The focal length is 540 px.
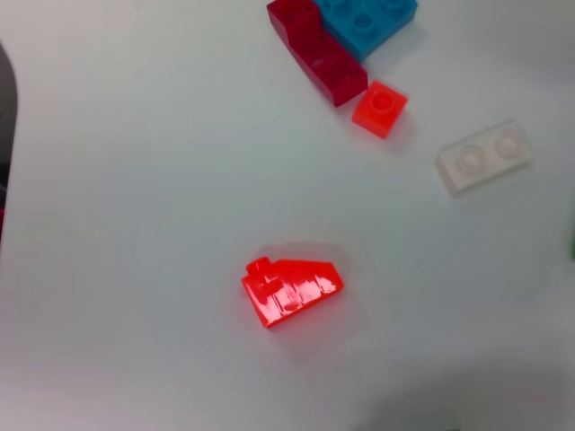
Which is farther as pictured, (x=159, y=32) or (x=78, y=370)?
(x=159, y=32)

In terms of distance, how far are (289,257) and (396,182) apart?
1.99 inches

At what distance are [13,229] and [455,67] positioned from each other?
183 mm

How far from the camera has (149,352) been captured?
19.8cm

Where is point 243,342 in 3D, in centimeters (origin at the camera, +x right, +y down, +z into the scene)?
(-1.8, 4.5, 19.9)

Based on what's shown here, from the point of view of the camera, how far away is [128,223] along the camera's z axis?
208 mm

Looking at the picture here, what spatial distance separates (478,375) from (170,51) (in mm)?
172

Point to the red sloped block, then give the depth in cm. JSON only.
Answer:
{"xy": [291, 289], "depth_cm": 19.4}

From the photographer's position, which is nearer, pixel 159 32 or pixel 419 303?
pixel 419 303

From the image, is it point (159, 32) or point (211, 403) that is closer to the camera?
point (211, 403)

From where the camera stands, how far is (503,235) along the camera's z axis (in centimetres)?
20.6

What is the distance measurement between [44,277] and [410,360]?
0.138 m

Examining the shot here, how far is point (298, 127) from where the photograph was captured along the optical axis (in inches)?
8.50

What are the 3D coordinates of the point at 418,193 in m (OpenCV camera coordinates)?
(0.048, -0.010, 0.210)

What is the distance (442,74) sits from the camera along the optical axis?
0.720 ft

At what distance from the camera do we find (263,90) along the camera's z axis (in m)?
0.219

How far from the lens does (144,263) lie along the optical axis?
0.205m

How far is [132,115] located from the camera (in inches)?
8.56
